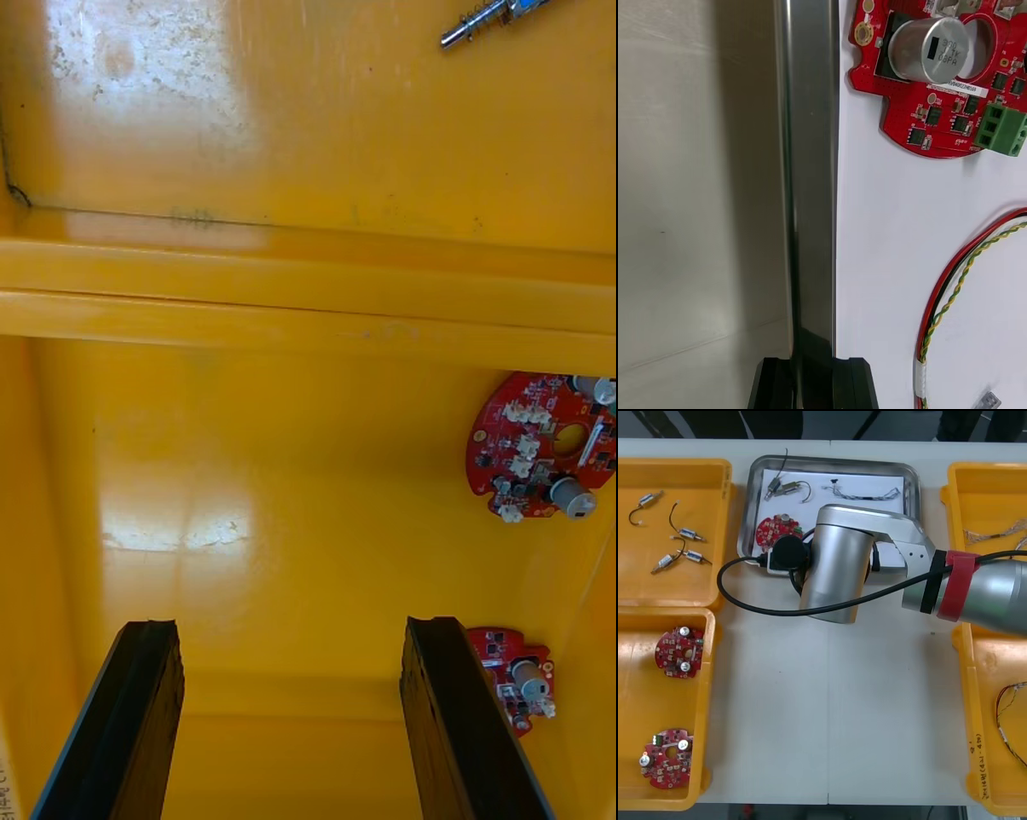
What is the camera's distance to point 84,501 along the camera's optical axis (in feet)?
0.865

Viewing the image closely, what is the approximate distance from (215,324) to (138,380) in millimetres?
92

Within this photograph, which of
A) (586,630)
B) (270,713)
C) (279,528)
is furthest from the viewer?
(270,713)

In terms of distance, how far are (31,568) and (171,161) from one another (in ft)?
0.670

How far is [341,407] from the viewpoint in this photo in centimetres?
24.4

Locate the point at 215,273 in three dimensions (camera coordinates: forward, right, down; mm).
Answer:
(155, -25, -38)

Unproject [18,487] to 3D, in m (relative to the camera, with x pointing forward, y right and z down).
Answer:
(0.232, -0.129, 0.042)

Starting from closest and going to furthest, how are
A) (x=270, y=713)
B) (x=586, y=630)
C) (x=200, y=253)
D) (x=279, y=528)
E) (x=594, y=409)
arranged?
1. (x=200, y=253)
2. (x=594, y=409)
3. (x=279, y=528)
4. (x=586, y=630)
5. (x=270, y=713)

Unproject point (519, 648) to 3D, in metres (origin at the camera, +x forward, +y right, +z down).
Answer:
(0.303, 0.136, 0.152)

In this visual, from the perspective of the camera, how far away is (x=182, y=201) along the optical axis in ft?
0.682

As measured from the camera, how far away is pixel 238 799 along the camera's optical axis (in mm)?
296

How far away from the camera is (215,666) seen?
1.022 ft

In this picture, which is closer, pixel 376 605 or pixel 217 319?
pixel 217 319

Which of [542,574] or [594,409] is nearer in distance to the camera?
[594,409]

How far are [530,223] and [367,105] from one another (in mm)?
84

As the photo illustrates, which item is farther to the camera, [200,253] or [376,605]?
[376,605]

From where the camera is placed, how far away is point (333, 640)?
11.94 inches

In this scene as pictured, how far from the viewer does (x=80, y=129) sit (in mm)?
197

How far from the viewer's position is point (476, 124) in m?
0.198

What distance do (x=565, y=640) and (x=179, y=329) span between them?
301mm

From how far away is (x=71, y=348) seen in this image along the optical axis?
0.231 metres

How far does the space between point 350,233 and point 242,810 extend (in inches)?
12.85

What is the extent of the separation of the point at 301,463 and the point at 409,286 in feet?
0.407
